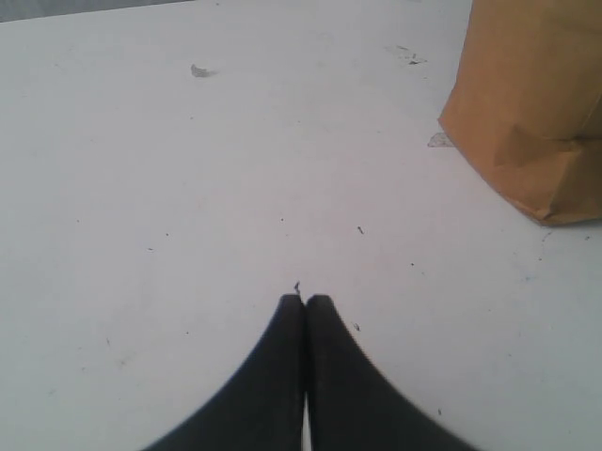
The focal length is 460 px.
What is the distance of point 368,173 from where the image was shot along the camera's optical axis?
1.210ft

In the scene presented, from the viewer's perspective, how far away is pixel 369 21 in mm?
579

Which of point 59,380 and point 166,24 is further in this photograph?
point 166,24

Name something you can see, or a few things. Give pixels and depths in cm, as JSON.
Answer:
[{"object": "bag", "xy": [536, 114], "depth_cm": 28.1}]

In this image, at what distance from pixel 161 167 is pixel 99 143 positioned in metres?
0.073

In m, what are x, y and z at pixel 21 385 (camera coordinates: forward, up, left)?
(0.250, -0.097, 0.149)

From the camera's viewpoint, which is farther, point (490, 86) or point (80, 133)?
point (80, 133)

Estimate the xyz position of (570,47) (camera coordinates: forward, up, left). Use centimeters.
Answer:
(24.6, 8.3, -14.2)

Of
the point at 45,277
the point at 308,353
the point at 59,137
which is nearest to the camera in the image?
the point at 308,353

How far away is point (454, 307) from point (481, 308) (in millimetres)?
15

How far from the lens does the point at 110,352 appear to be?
0.262 meters

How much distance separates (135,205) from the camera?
352 millimetres

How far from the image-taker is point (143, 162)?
39.0cm

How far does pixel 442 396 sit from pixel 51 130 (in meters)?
0.394

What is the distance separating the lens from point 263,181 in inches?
14.40

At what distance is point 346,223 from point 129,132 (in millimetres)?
223

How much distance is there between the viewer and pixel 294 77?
48.3cm

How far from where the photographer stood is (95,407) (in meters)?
0.240
